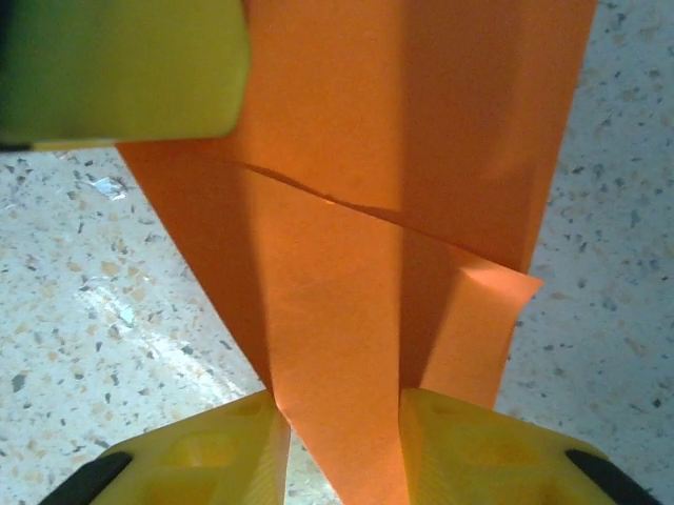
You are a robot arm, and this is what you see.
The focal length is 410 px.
Measure point x=542, y=244 to point x=393, y=428, straight line. (Unit: inches)
Answer: Looks like 2.3 inches.
Estimate, in the real 3D scene, the distance from point x=335, y=426 to point x=568, y=418. (Unit: inches)
Answer: roughly 2.4 inches
How far back from the lens is point x=393, y=428, in inches?
Answer: I'd say 3.9 inches.
Tell me the distance from the viewpoint to point x=335, y=426. (Unit: inches)
Answer: It's roughly 3.8 inches from the lens.
what depth is point x=647, y=76 at
(Unit: inches)
Answer: Maybe 4.1 inches.
Need depth of point x=539, y=91 from the camera. (Unit: inches)
Answer: About 3.8 inches from the camera.
